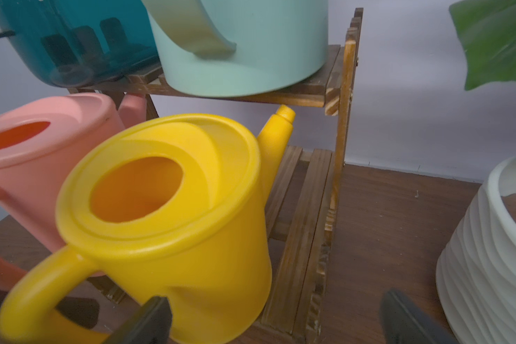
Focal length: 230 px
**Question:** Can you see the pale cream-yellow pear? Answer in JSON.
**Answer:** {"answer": false}

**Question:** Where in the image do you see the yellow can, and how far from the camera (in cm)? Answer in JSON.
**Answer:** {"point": [175, 215], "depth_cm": 10.2}

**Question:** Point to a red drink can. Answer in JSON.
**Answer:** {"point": null}

